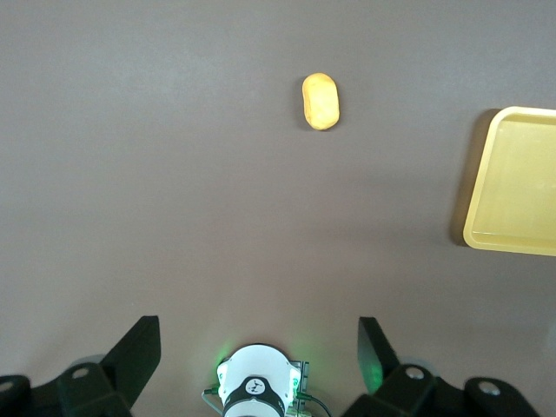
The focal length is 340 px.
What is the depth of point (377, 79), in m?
0.590
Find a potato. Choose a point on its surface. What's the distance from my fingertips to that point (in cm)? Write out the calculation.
Where the fingertips would meet: at (259, 339), depth ≈ 16.4 cm
Potato: at (321, 106), depth ≈ 55.0 cm
Forward = object depth − fingertip depth = 55.0 − 16.4 = 38.6 cm
Right of the fingertips ≈ 7.8 cm
Down from the fingertips ≈ -23.5 cm
Distance = √(forward² + right² + down²) = √(38.6² + 7.8² + (-23.5)²) = 45.9 cm
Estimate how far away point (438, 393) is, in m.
0.099
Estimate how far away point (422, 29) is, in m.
0.566
